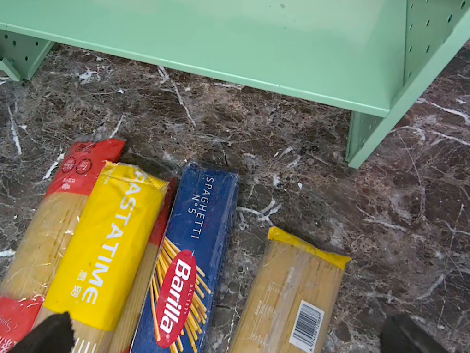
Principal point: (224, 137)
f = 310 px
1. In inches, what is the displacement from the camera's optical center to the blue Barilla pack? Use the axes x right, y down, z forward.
(-1.9, 5.8, 11.5)
